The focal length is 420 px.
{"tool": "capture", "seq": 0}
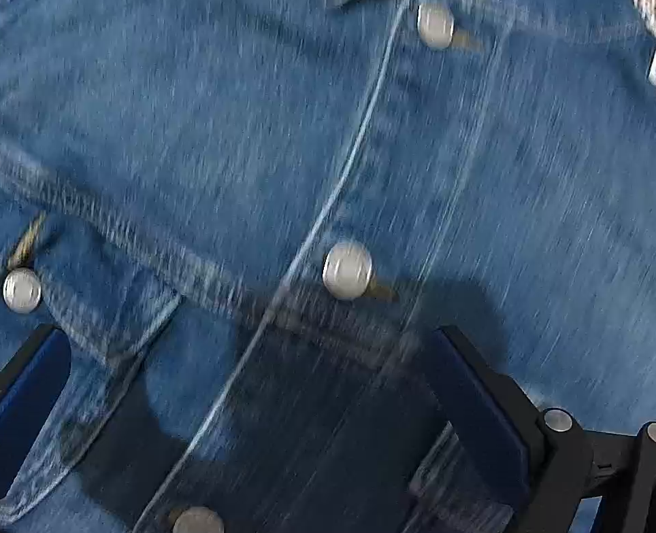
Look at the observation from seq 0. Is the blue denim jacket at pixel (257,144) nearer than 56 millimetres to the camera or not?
No.
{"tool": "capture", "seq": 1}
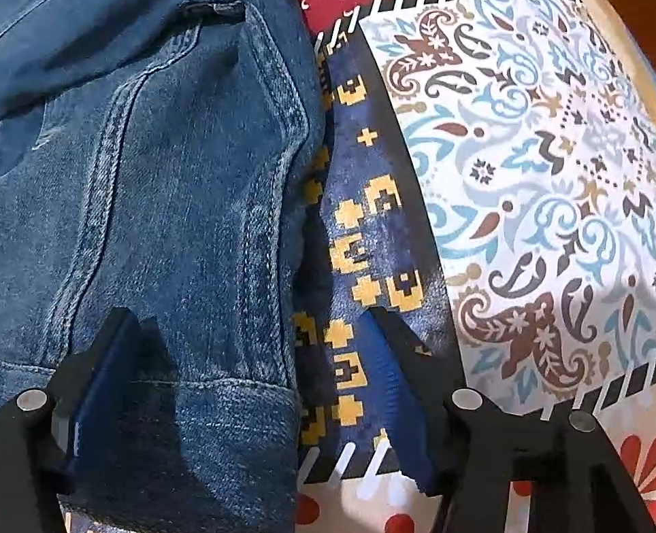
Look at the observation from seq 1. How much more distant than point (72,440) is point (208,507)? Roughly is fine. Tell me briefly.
Relative to the camera, point (208,507) is deeper than point (72,440) by 29 millimetres.
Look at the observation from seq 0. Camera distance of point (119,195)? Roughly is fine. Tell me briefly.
Point (119,195) appears at a camera distance of 135 millimetres.
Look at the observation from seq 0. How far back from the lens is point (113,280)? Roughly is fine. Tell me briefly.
Point (113,280) has a depth from the camera of 129 millimetres.
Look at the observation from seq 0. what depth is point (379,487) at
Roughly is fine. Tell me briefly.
The distance between the lens and point (379,487) is 121 millimetres.
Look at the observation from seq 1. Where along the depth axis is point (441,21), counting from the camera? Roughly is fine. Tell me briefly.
The distance between the lens and point (441,21) is 138 millimetres.
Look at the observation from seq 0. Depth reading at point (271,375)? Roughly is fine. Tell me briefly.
Point (271,375) sits 126 millimetres from the camera.
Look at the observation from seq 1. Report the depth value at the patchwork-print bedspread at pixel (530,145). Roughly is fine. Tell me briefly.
The patchwork-print bedspread at pixel (530,145) appears at a camera distance of 121 millimetres.
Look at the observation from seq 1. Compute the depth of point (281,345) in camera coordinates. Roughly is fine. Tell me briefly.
Looking through the camera, point (281,345) is about 112 millimetres away.
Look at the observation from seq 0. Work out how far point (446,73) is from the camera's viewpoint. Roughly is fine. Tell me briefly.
Point (446,73) is at a depth of 139 millimetres.
